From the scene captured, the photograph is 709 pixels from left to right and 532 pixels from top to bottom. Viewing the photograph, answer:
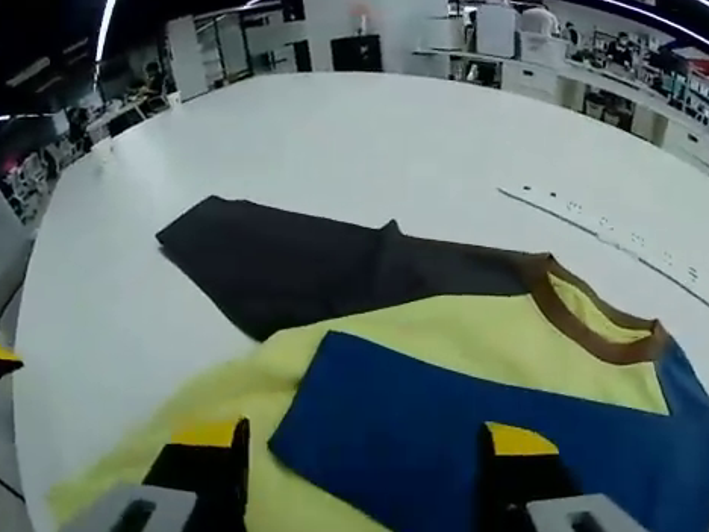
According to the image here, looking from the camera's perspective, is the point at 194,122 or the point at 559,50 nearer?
the point at 194,122

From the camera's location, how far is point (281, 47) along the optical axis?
4.825m

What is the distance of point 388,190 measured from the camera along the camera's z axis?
1.139 feet

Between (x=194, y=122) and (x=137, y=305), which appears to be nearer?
(x=137, y=305)

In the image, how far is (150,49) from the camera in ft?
12.525

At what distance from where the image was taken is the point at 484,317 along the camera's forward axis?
0.664ft

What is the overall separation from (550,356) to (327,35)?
301.8 centimetres

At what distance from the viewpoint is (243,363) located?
0.196 metres

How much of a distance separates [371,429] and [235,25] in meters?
6.583

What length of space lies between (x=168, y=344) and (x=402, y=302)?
180 mm

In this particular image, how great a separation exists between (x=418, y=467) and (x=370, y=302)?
0.120m

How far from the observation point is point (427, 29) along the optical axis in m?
1.899

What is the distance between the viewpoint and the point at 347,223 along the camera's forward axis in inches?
11.83

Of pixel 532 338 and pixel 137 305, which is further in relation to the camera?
pixel 137 305

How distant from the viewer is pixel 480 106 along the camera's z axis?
61.8 cm

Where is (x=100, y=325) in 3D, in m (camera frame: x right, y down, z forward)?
(-0.241, 0.054, 0.231)

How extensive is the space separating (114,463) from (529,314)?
305 mm

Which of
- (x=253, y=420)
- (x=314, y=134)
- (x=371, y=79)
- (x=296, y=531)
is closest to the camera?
(x=296, y=531)

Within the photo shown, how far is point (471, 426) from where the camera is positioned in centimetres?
14.5

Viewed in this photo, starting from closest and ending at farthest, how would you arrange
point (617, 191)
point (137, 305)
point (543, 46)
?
point (137, 305) → point (617, 191) → point (543, 46)

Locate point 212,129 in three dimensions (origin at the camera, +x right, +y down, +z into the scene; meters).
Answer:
(-0.342, -0.333, 0.673)

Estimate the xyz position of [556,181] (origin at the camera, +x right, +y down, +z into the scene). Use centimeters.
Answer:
(26.2, -11.2, 34.7)

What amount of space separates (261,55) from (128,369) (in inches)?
250.43
